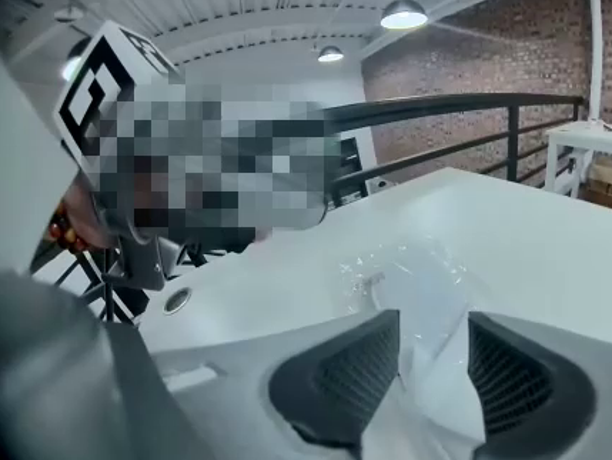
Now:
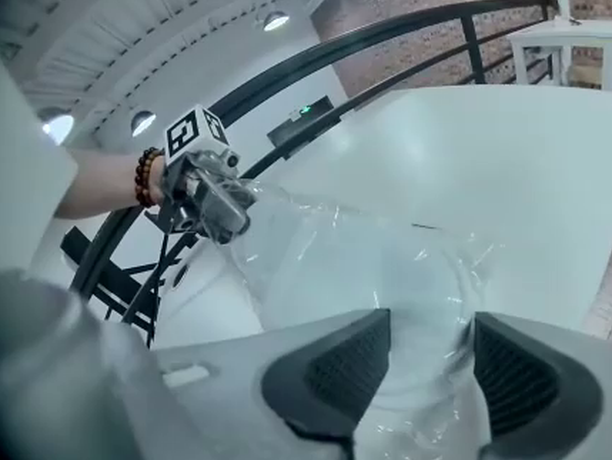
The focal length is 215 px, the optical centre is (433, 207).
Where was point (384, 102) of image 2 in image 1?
[443, 179]
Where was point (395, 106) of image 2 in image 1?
[460, 190]
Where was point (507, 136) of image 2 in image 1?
[592, 264]
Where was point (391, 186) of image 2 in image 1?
[488, 298]
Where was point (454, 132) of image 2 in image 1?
[538, 246]
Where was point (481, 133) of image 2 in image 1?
[567, 255]
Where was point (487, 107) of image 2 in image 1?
[562, 223]
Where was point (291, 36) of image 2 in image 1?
[339, 73]
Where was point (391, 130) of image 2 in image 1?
[465, 221]
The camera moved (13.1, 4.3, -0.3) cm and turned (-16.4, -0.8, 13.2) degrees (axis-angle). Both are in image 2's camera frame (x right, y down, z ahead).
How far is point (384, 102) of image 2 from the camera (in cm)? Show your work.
Match in image 1: (443, 179)
Lens distortion: too large to triangulate
Depth ≈ 54.1 cm
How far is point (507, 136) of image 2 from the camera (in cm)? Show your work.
Match in image 1: (592, 264)
Lens distortion: too large to triangulate
Depth ≈ 25.5 cm
